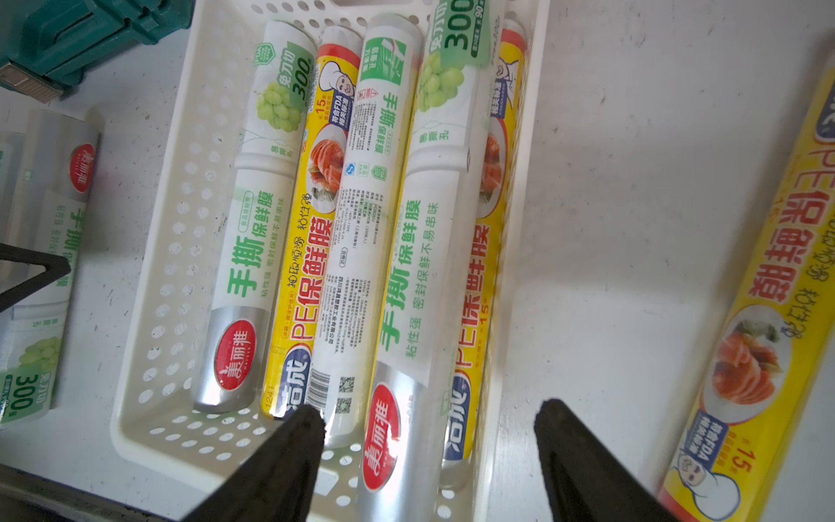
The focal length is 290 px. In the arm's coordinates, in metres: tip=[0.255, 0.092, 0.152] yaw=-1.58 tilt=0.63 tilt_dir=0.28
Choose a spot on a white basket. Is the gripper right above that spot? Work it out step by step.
White basket: pixel (189, 444)
Spot straight below the gripper: (447, 371)
Gap right in the image: about -0.185 m
Gap up in the image: about -0.060 m
Image right, in the arm's axes = (cos(yaw), sin(yaw)) = (cos(-1.58), sin(-1.58)) = (-0.009, -1.000)
Image up, in the arm's axes = (-sin(yaw), cos(yaw)) = (1.000, -0.009)
Move = gap right * image right + gap up * image up = -0.185 * (-0.009, -1.000) + (-0.060) * (1.000, -0.009) = (-0.058, 0.186) m
Goal = tip + move = (0.255, 0.092) + (-0.058, 0.186) = (0.197, 0.278) m
Distance to move = sqrt((-0.058)^2 + 0.186^2) = 0.195 m
Lined up (within 0.02 m)? 0.195 >= 0.02, so no
